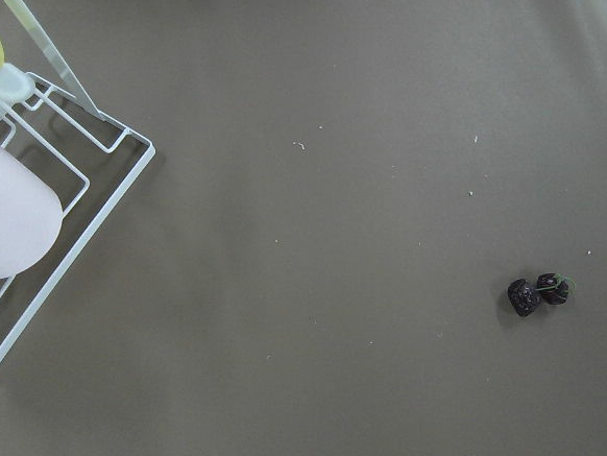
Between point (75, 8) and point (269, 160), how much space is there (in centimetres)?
24.0

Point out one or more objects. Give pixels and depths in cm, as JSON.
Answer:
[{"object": "cup rack", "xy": [71, 257], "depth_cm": 39.4}]

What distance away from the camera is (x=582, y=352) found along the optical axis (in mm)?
409

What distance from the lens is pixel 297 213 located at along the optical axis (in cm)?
42.3

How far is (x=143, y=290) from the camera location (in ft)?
1.299

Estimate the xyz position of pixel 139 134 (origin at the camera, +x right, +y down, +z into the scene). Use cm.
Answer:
(-14.1, -8.1, 41.9)

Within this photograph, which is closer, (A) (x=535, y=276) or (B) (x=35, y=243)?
(B) (x=35, y=243)

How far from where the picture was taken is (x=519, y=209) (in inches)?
17.33

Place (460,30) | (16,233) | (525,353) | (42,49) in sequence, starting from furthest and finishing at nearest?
1. (460,30)
2. (525,353)
3. (42,49)
4. (16,233)

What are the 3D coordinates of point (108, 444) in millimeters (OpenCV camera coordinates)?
(-145, 161, 363)

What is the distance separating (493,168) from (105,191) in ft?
1.141

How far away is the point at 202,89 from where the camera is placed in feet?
1.473

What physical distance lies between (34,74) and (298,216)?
0.273 meters

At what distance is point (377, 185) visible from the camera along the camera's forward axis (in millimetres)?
436

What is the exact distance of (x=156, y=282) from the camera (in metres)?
0.399

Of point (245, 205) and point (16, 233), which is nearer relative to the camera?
point (16, 233)

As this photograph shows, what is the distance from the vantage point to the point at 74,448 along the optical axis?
1.184 ft

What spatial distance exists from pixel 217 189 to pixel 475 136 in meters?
0.245
